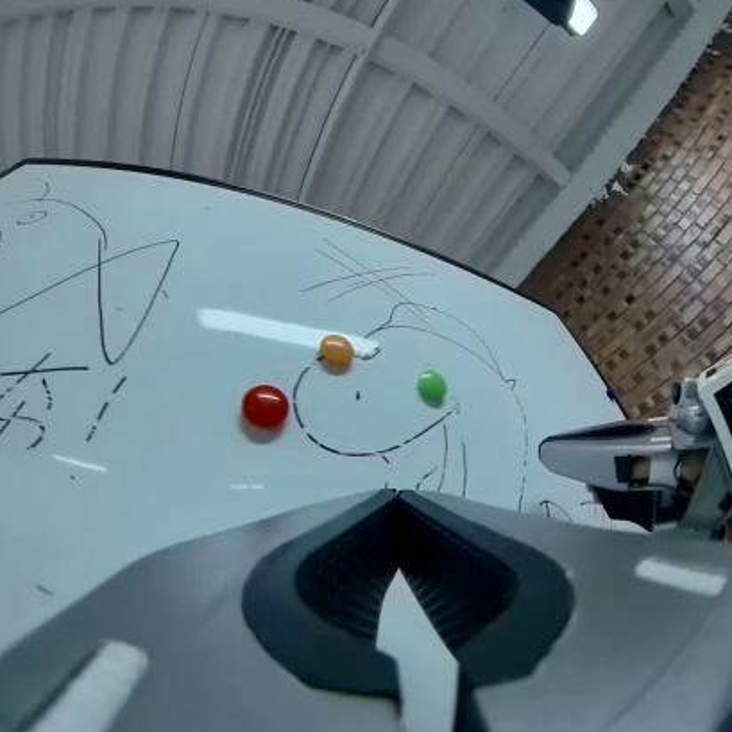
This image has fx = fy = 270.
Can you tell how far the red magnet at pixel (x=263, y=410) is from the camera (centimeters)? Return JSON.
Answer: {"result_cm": 15.3}
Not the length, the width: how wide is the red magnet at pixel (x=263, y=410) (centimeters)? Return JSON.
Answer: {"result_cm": 2.8}
